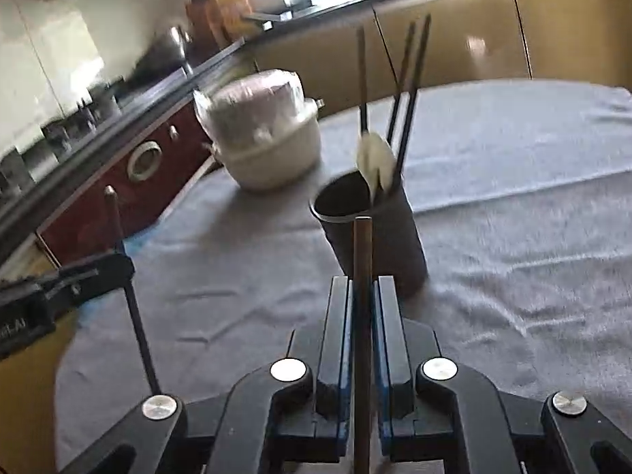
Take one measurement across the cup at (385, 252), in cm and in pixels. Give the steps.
Real size ~ 12.3 cm
Opposite edges: (343, 174), (408, 295)
Apparent size = sqrt((408 - 343)**2 + (295 - 174)**2) = 137 px
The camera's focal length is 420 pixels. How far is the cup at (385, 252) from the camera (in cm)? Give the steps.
Depth = focal length * real size / apparent size = 420 * 12.3 / 137 = 37.7 cm
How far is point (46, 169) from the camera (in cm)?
61.8
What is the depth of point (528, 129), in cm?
54.2
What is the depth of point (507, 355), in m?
0.275
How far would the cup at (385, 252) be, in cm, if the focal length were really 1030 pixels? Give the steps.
Depth = focal length * real size / apparent size = 1030 * 12.3 / 137 = 92.5 cm
